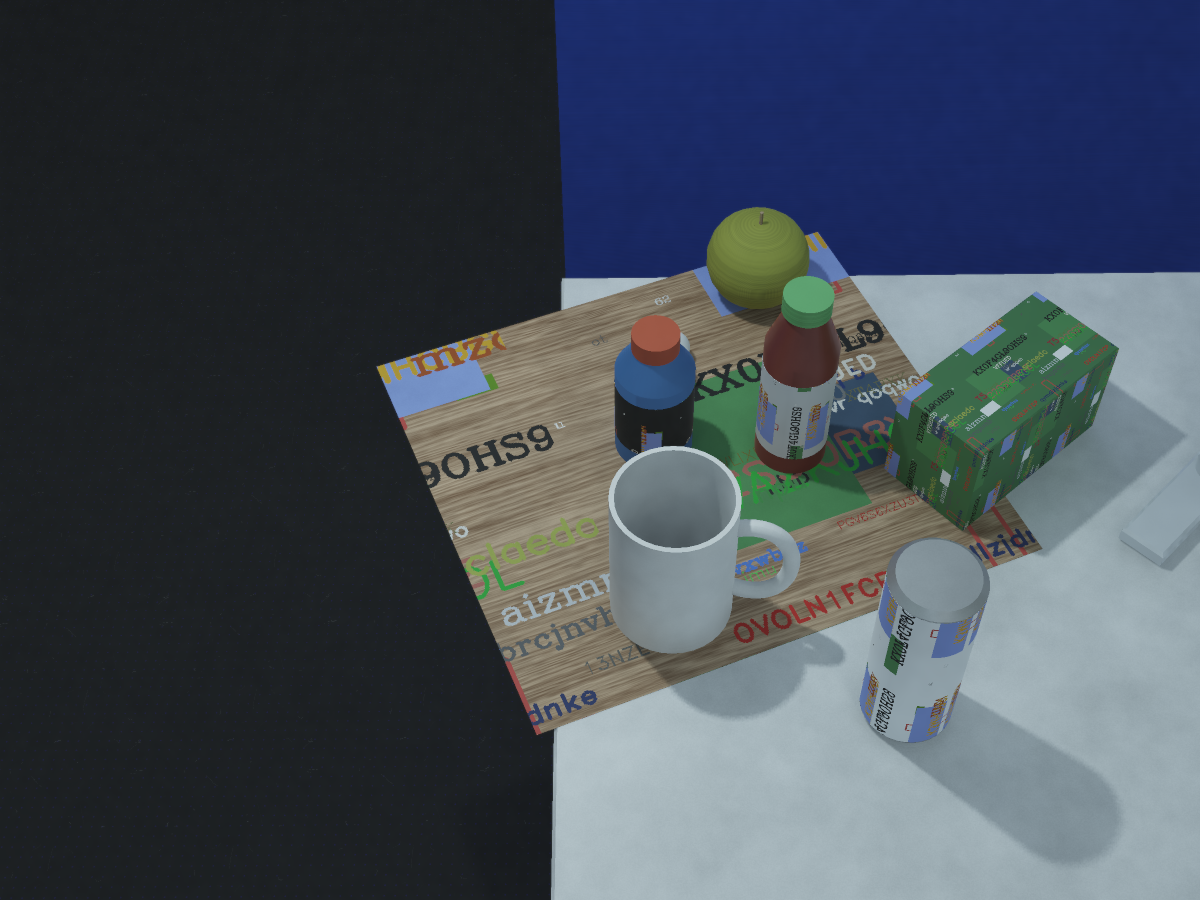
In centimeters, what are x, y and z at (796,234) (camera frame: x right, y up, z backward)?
(13.3, 14.6, -110.9)

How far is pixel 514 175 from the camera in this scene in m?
2.19

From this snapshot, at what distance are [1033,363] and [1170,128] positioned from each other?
0.58 m

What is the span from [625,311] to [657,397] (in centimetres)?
15.9

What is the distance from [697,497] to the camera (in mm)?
963

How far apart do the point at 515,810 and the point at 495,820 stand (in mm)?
22

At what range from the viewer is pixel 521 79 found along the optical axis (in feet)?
7.61

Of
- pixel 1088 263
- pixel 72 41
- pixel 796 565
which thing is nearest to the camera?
pixel 796 565

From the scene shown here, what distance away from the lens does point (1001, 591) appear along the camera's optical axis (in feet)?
3.27

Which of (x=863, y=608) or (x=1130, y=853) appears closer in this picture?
(x=1130, y=853)

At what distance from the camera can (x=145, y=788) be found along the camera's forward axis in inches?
64.44

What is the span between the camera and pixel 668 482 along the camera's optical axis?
3.140ft

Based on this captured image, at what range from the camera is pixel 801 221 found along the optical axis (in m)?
1.56

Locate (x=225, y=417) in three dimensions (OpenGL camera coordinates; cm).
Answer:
(-44.3, 3.8, -193.7)

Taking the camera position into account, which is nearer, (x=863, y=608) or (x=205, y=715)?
(x=863, y=608)

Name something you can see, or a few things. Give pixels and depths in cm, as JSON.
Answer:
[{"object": "mug", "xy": [687, 579], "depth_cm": 91.1}, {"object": "bottle", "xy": [798, 378], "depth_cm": 98.1}]

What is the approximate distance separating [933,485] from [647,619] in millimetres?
209

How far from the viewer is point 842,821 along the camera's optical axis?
903 mm
